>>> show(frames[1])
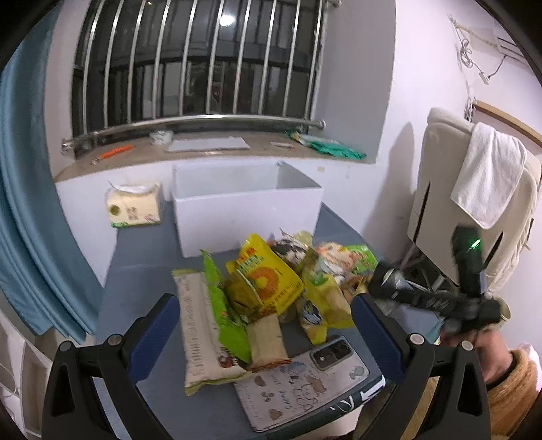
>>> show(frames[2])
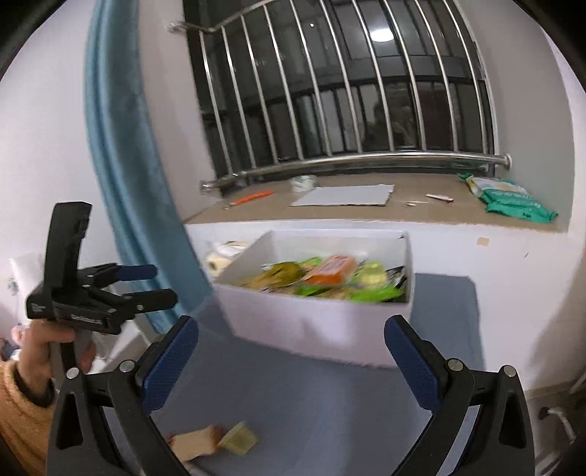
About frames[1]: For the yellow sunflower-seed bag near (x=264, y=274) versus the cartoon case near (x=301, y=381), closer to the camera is the cartoon case.
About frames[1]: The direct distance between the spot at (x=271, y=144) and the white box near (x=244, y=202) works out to 0.50 m.
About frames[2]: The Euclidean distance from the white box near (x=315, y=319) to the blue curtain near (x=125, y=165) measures 0.68 m.
